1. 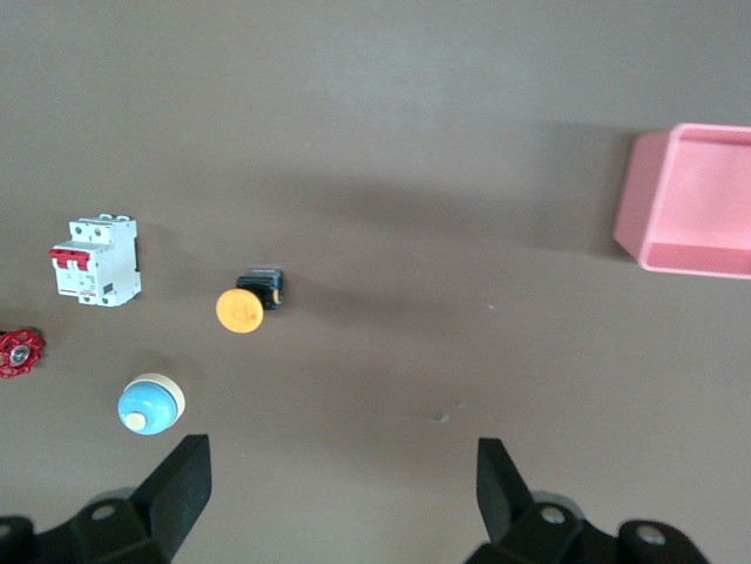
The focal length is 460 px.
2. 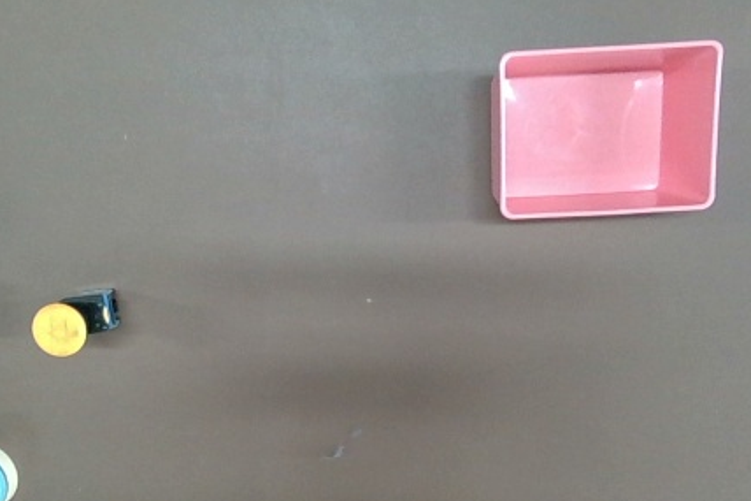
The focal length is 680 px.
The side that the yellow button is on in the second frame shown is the left.
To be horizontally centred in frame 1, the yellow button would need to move right.
